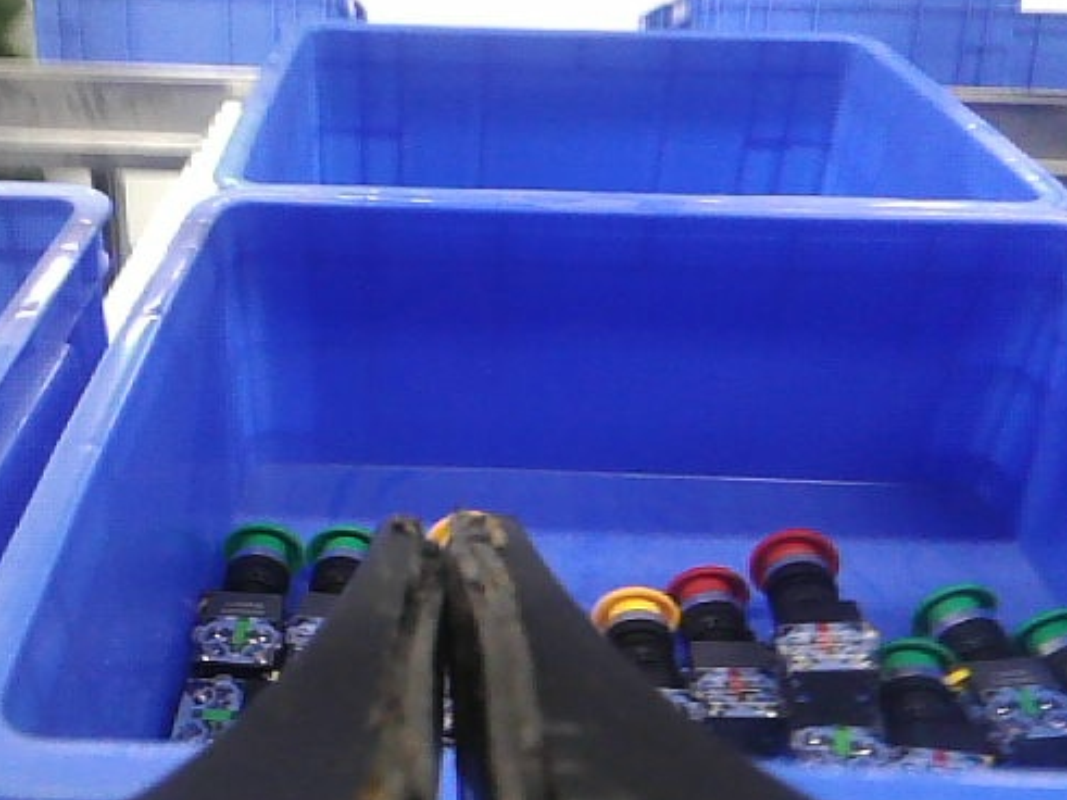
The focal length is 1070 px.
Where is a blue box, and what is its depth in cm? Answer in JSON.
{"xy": [692, 116], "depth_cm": 78.0}
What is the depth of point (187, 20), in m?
1.387
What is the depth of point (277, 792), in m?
0.063
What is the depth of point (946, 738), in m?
0.414
